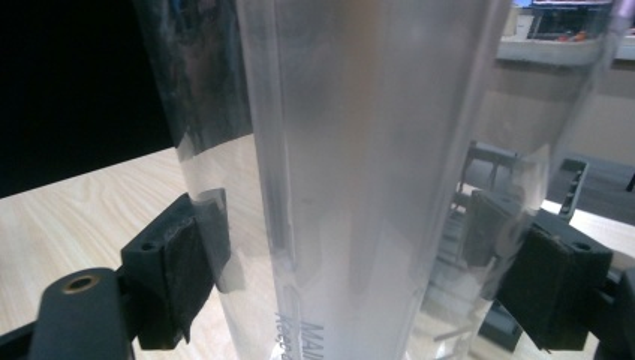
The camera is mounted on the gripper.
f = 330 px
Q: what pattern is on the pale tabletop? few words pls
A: light wood grain
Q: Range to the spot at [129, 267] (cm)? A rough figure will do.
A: 6 cm
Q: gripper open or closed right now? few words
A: open, fingers wide apart
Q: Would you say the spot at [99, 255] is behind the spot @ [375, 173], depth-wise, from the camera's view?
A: yes
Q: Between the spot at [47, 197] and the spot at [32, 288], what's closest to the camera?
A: the spot at [32, 288]
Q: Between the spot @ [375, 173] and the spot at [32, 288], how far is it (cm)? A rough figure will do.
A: 33 cm
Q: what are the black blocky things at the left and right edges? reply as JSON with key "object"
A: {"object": "gripper fingers"}
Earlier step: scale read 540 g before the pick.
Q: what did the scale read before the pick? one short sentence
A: The scale read 540 g before the pick.
